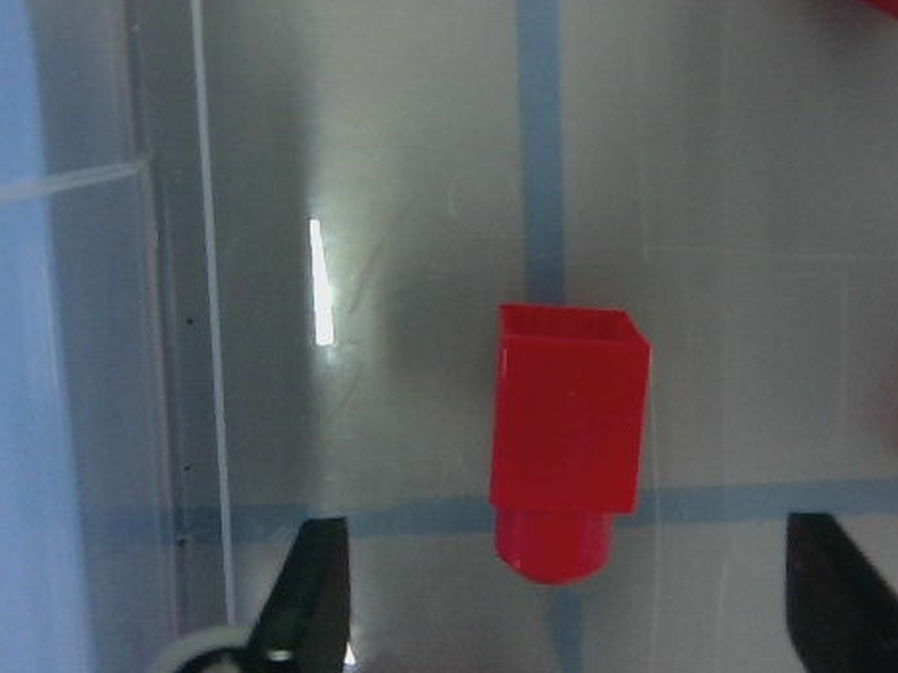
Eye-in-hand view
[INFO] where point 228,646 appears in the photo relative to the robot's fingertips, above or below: below
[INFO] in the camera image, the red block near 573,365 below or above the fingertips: above
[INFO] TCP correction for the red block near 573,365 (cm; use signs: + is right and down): [0.4, -2.6]
